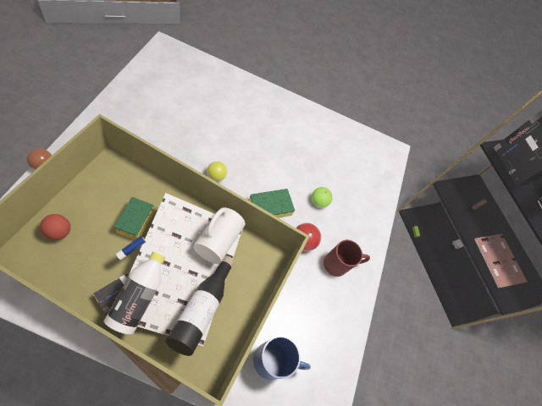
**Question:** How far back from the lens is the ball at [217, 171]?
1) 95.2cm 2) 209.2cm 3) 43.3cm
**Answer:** 1) 95.2cm

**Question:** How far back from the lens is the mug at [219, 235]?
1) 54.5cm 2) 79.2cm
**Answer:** 2) 79.2cm

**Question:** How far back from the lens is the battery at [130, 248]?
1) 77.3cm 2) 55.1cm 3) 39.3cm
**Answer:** 1) 77.3cm

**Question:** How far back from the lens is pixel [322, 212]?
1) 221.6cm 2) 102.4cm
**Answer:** 2) 102.4cm

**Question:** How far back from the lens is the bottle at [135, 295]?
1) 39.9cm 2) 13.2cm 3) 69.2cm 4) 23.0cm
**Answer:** 3) 69.2cm

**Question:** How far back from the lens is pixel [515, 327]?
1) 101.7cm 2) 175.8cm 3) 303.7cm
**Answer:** 2) 175.8cm

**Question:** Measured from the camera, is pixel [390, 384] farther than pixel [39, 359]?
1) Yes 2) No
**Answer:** 1) Yes

